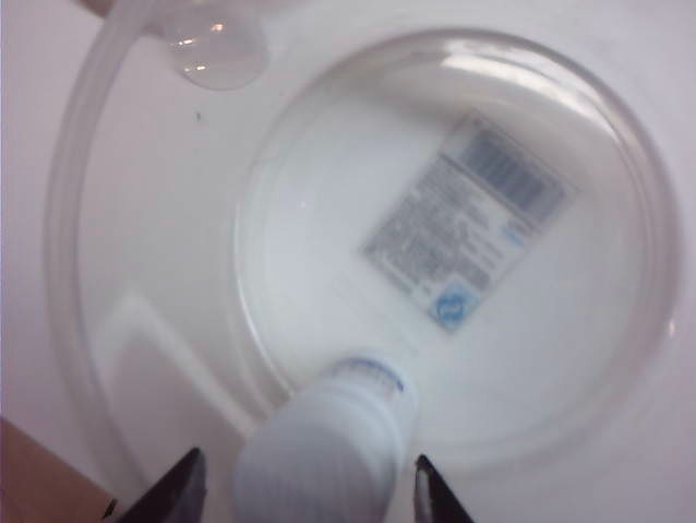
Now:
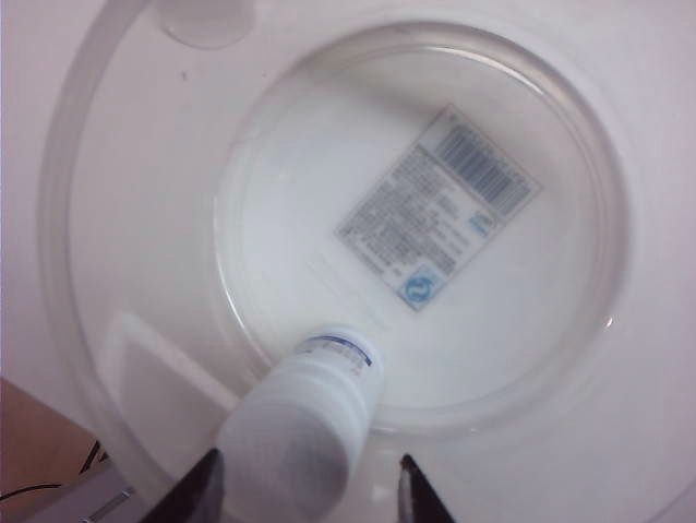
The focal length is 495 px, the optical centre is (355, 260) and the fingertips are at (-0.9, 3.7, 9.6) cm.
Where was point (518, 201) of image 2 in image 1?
[554, 207]
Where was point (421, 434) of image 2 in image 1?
[461, 469]
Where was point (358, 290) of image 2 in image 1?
[385, 311]
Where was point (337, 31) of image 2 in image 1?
[354, 45]
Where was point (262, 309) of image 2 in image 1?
[284, 334]
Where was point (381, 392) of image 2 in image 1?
[415, 424]
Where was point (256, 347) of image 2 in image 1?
[277, 373]
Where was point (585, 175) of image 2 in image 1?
[626, 177]
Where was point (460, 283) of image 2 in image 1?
[496, 300]
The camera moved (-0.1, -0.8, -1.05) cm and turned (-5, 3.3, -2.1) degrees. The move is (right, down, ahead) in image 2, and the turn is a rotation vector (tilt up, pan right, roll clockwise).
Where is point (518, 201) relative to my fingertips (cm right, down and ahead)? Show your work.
In image 1: (554, 207)
Lens distortion: small
With the camera's turn undone = (554, 207) rotated by (5, -3.3, 2.1) degrees = (526, 171)
Disparity in y = 171 - 201 = -30 px
Pixels from centre = 171 - 260 = -89 px
Depth = (focal length * move down - pixels from centre * move ahead) / disparity = (495 * (-0.8) - (-89) * (-1.05)) / (-30) = (-396 - 93.45) / (-30) = -489.45 / (-30) = 16.3 cm
Right of the camera = (x - centre x) * depth / focal length = (518 - 355) * 16.3 / 495 = 5.4 cm
Down from the camera = (y - centre y) * depth / focal length = (201 - 260) * 16.3 / 495 = -1.9 cm
From the fingertips = (right, down, depth) - fingertips = (5.4, -1.9, 16.3) - (-0.9, 3.7, 9.6) = (6.3, -5.6, 6.7) cm
Is that point where the fingertips would close? no
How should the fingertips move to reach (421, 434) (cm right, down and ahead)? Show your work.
In image 1: (461, 469)
Lens distortion: small
With the camera's turn undone = (461, 469) rotated by (5, -3.3, 2.1) degrees = (422, 421)
Disparity in y = 421 - 434 = -13 px
Pixels from centre = 421 - 260 = 161 px
Depth = (focal length * move down - pixels from centre * move ahead) / disparity = (495 * (-0.8) - 161 * (-1.05)) / (-13) = (-396 - (-169.05)) / (-13) = -226.95 / (-13) = 17.5 cm
Right of the camera = (x - centre x) * depth / focal length = (421 - 355) * 17.5 / 495 = 2.3 cm
Down from the camera = (y - centre y) * depth / focal length = (434 - 260) * 17.5 / 495 = 6.2 cm
From the fingertips = (right, down, depth) - fingertips = (2.3, 6.2, 17.5) - (-0.9, 3.7, 9.6) = (3.2, 2.5, 7.9) cm
Is that point where the fingertips would close? no
